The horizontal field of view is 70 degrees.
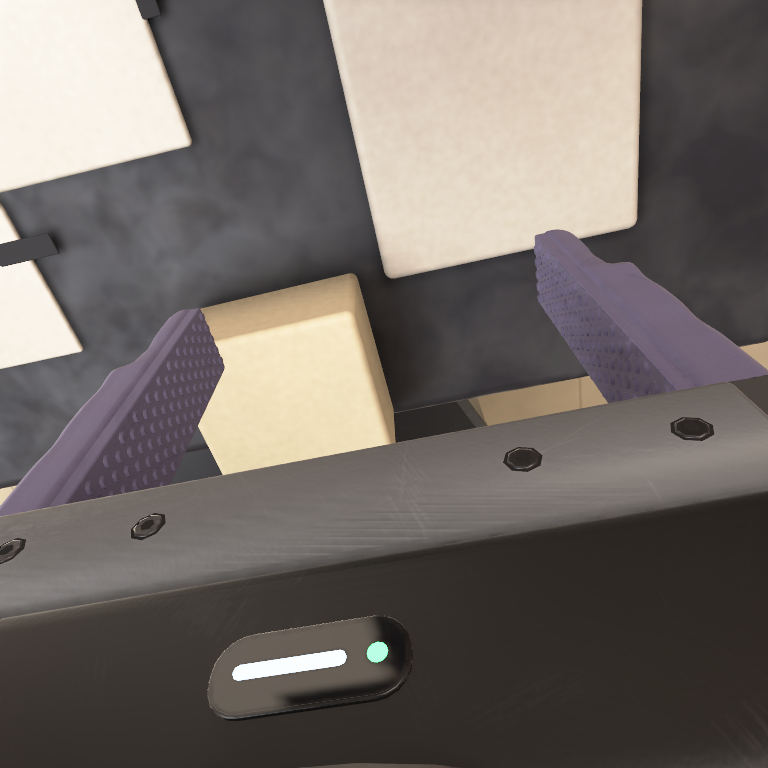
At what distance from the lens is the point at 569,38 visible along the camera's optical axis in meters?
0.249

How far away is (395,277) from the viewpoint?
308mm

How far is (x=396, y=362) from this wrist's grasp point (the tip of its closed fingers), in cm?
16.3

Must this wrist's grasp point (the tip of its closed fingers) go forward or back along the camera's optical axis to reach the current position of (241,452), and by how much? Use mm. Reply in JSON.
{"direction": "forward", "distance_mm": 121}

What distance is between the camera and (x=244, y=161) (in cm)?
28.2

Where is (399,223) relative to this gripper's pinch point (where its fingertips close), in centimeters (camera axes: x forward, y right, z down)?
(10.7, 1.3, -5.9)

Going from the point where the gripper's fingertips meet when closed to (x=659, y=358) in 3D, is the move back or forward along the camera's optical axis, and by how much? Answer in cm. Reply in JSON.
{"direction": "back", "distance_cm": 8.3}

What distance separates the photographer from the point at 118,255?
0.306m

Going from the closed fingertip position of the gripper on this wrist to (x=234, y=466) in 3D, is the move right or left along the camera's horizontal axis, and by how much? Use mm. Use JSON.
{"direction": "left", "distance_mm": 80}

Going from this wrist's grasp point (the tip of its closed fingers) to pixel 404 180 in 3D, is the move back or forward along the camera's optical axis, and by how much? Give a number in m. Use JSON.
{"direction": "forward", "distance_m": 0.096}

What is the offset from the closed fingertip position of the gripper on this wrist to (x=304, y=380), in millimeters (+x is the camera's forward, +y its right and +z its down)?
(97, -36, 25)

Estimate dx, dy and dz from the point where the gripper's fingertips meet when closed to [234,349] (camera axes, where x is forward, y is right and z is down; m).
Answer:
(0.087, -0.070, 0.009)

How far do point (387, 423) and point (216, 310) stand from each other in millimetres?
116

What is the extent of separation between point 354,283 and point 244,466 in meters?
0.120

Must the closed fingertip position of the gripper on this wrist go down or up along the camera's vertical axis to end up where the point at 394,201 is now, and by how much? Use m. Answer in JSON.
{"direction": "up", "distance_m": 0.069}

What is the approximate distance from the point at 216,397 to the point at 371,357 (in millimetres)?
84

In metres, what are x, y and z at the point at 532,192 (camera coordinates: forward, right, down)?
(0.284, 0.077, -0.099)

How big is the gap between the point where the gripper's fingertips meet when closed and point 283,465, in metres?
0.112

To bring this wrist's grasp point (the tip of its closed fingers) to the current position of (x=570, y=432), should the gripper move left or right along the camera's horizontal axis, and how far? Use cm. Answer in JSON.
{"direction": "right", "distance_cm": 2.9}

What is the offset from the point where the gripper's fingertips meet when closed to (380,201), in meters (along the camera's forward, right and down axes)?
(0.101, 0.003, -0.068)
